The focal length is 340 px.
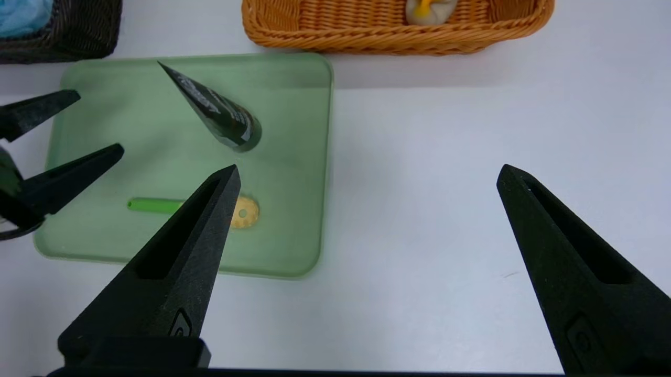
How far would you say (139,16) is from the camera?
0.48 meters

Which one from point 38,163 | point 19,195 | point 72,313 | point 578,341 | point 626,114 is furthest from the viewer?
point 38,163

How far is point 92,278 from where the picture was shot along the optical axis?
0.42m

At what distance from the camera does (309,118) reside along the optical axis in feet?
1.36

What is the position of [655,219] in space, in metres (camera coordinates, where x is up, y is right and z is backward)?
(-0.029, 0.319, -0.339)

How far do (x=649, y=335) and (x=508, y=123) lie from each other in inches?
14.11

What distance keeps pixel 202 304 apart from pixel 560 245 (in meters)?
0.09

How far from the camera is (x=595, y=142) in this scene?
1.182ft

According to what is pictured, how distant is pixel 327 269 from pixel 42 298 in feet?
1.22

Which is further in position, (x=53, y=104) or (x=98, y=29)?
(x=98, y=29)

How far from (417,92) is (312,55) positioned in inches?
5.35

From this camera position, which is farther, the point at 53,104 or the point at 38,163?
the point at 38,163

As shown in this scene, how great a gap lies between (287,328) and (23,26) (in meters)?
0.48

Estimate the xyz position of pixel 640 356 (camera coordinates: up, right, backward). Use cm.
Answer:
(-3.0, 5.5, -6.1)

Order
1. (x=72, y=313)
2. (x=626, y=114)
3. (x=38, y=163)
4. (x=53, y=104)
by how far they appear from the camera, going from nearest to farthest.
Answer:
1. (x=53, y=104)
2. (x=626, y=114)
3. (x=72, y=313)
4. (x=38, y=163)

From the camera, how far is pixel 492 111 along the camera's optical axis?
38.3 cm

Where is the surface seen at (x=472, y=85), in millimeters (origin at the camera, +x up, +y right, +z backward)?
(122, 155, -392)

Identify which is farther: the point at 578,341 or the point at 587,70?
the point at 587,70

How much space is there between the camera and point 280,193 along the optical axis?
0.40 m

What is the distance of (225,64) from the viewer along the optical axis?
17.35 inches

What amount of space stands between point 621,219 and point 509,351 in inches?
6.95

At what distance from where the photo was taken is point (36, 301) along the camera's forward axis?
1.410ft

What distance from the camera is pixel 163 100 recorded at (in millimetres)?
447
